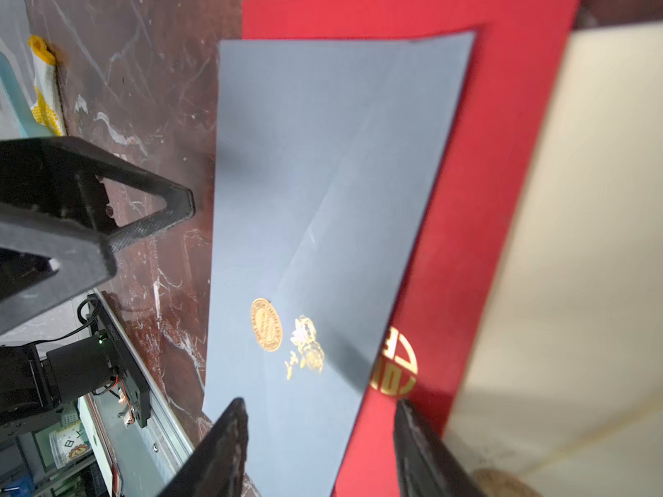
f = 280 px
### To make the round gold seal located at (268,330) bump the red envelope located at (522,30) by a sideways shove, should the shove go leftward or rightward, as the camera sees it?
rightward

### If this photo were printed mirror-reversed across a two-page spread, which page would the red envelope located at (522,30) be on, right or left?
left

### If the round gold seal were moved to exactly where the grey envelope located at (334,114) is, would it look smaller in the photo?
no

